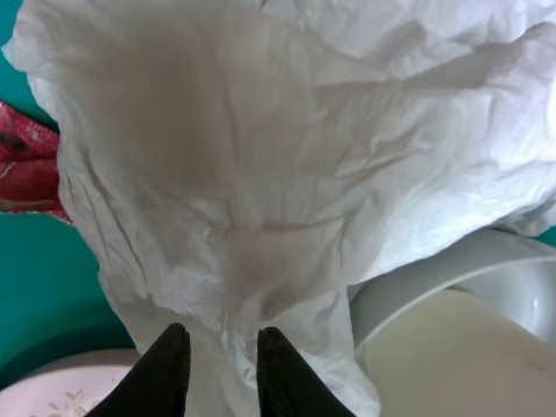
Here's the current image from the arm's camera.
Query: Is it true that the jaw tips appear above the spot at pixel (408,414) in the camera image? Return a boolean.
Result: True.
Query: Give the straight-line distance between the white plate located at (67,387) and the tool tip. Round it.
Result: 0.12 m.
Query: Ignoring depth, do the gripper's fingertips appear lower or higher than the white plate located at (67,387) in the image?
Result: Higher.
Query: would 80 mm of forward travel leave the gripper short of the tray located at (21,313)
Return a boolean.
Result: False
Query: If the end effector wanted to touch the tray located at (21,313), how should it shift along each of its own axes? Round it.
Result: Left by 0.09 m, down by 0.05 m and forward by 0.06 m.
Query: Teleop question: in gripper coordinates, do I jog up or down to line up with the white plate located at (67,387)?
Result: Down.
